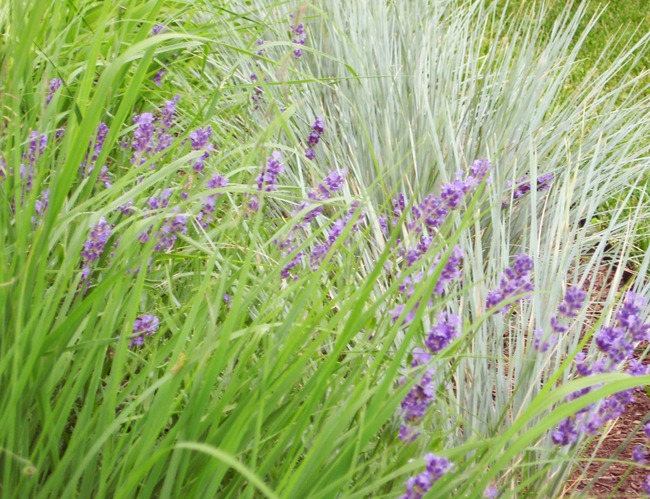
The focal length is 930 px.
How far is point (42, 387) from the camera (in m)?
0.649
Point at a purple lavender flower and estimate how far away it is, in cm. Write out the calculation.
Position in the image: (512, 284)
Opposite edges: (488, 309), (531, 258)
Size in the image = √((531 - 488)² + (309 - 258)²) = 67 px
Real size ≈ 4.7 cm
Distance = focal length · real size / size in the image = 930 · 4.7 / 67 = 65.2 cm
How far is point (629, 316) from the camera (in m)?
0.654
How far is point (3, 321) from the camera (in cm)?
65.7
